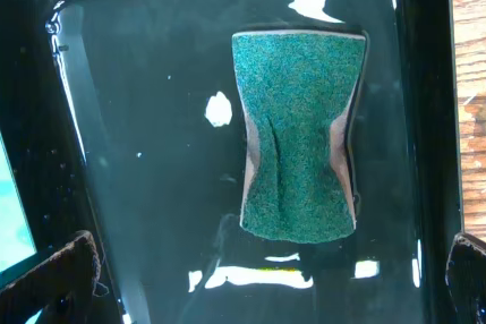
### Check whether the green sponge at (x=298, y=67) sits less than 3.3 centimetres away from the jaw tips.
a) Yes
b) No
b) No

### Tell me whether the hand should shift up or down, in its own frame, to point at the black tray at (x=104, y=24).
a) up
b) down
a) up

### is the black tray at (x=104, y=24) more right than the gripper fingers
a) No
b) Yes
a) No

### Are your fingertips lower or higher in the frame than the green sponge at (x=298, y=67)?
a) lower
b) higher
a) lower

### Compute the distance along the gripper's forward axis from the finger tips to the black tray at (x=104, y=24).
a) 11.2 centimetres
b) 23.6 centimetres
a) 11.2 centimetres

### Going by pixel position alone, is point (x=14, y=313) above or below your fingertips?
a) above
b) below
b) below

